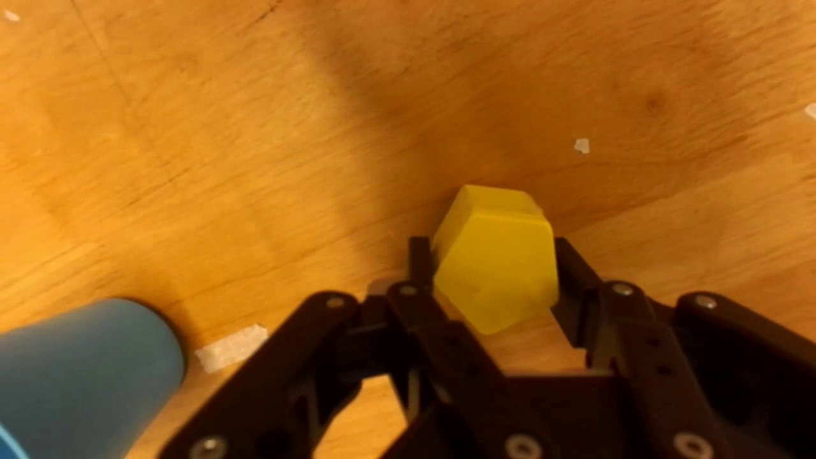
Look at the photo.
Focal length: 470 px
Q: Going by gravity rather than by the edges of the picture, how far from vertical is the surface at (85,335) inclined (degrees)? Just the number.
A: 9
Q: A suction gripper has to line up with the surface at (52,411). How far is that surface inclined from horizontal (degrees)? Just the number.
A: 79
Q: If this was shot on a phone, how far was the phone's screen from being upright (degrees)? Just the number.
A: 72
